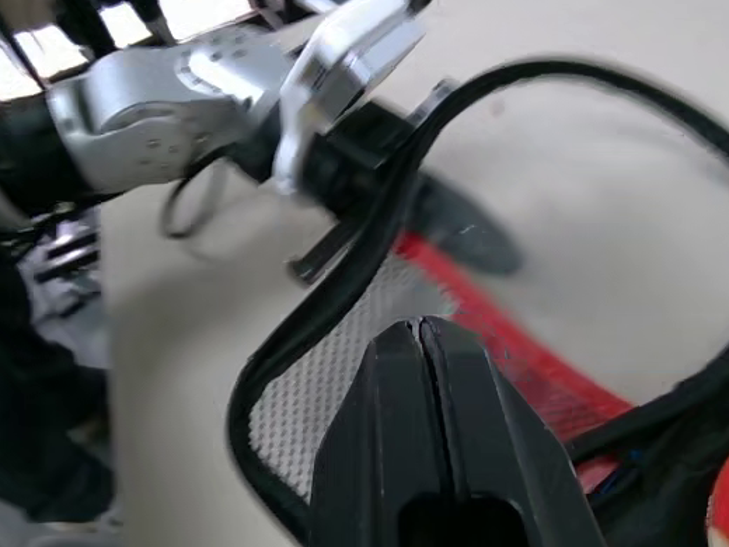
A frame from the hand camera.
[INFO] farther from camera (the surface at <540, 443> vs the surface at <383, 61>): The surface at <383, 61>
[INFO] farther from camera (the surface at <139, 295> vs the surface at <345, 173>): The surface at <139, 295>
[INFO] farther from camera (the surface at <379, 453> vs the surface at <25, 118>): The surface at <25, 118>
[INFO] the surface at <192, 278> observed depth: 33 centimeters
[INFO] point-to-point distance the surface at <192, 278>–the surface at <540, 443>: 29 centimeters
